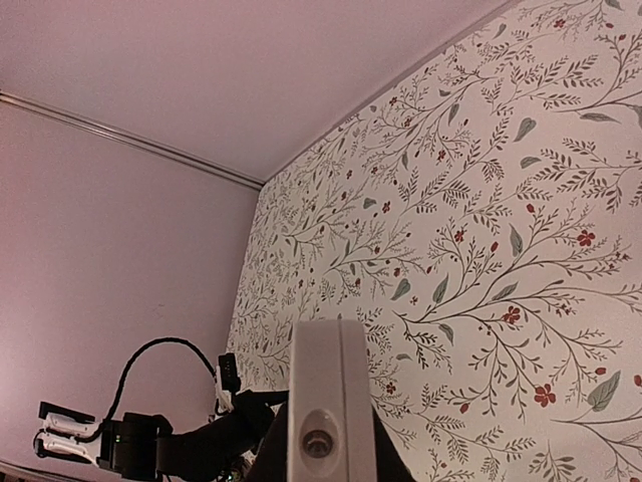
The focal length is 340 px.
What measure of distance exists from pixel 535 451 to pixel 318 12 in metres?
0.60

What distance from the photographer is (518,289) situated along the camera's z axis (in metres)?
0.26

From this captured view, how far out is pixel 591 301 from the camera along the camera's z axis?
0.20 meters

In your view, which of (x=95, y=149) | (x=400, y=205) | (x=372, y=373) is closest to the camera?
(x=372, y=373)

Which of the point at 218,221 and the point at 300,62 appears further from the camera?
the point at 218,221

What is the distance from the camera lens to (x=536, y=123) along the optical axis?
0.28m

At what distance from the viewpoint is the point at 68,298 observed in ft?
2.43

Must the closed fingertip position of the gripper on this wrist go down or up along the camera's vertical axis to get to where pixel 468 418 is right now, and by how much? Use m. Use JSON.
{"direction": "down", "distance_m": 0.106}

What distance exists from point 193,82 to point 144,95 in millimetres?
163

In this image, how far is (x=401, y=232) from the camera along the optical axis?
1.376 feet

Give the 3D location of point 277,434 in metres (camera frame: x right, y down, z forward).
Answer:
(-0.011, 0.046, 0.072)

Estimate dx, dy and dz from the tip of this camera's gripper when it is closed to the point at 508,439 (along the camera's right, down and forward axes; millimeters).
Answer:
(150, 110, 125)

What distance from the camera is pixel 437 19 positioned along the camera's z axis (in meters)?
0.42

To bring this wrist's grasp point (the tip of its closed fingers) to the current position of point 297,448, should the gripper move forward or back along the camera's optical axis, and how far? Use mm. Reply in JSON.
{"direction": "back", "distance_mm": 43}

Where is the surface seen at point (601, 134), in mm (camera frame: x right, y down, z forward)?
(238, -90, 215)

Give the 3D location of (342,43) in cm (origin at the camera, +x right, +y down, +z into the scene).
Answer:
(3.3, -32.5, 50.5)

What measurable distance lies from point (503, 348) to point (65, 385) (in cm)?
99.6

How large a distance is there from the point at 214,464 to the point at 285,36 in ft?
2.02

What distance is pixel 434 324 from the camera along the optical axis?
13.03 inches

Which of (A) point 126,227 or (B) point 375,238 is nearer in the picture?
(B) point 375,238

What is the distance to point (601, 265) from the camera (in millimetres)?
199

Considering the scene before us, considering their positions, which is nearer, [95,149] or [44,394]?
[44,394]

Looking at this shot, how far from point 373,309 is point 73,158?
93.4 centimetres

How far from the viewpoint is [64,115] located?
77.9 centimetres

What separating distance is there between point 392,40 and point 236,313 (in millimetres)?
757

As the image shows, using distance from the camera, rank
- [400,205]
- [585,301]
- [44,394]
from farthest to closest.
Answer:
[44,394] > [400,205] > [585,301]

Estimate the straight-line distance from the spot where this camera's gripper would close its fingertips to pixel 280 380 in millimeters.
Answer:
528
